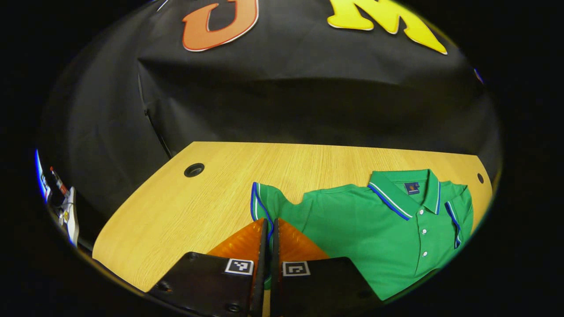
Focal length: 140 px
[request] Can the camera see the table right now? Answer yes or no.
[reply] yes
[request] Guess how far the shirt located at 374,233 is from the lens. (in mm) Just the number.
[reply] 120
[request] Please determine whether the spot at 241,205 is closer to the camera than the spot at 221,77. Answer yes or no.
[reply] yes
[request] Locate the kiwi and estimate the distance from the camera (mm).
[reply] kiwi not found
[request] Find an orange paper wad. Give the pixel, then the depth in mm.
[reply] orange paper wad not visible
